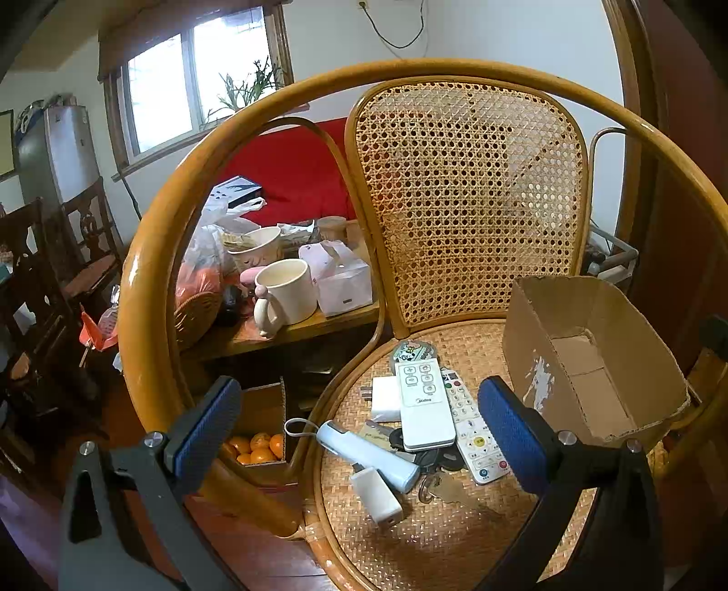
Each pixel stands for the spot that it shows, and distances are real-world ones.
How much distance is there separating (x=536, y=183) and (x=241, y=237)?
63.1 centimetres

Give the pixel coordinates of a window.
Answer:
(191, 86)

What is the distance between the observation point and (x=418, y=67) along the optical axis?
30.2 centimetres

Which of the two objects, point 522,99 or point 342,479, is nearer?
point 342,479

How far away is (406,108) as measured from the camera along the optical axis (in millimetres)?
325

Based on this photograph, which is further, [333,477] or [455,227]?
[455,227]

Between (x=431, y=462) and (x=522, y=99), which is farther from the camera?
(x=522, y=99)

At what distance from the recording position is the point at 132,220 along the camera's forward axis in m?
1.75

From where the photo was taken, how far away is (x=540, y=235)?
36.1cm

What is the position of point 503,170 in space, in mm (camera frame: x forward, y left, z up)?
(338, -207, 183)

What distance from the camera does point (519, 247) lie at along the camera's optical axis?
1.238 feet

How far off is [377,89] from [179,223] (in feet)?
1.06

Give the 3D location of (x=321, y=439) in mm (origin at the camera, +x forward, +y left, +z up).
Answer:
(266, 41, -150)

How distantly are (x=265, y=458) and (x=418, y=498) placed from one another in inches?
19.73

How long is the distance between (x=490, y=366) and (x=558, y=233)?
0.776ft

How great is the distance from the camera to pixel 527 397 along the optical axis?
0.823 ft

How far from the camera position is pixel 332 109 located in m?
1.68

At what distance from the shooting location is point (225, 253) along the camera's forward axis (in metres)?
0.61
